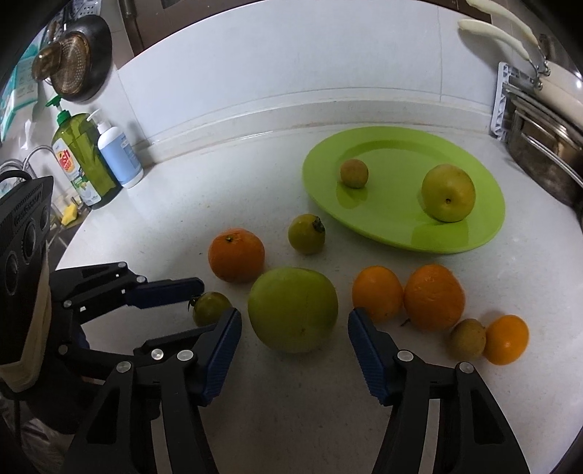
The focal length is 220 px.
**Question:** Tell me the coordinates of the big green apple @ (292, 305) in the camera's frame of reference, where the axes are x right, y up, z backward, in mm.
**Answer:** (-1, -25, -102)

